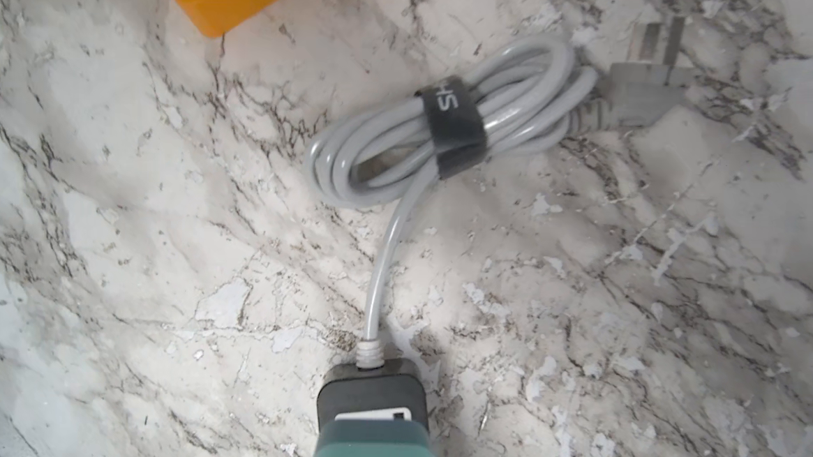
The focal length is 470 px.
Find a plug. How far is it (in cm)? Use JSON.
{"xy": [637, 105], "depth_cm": 22.1}
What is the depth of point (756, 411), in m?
0.231
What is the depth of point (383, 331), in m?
0.238
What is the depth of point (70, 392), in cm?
24.2
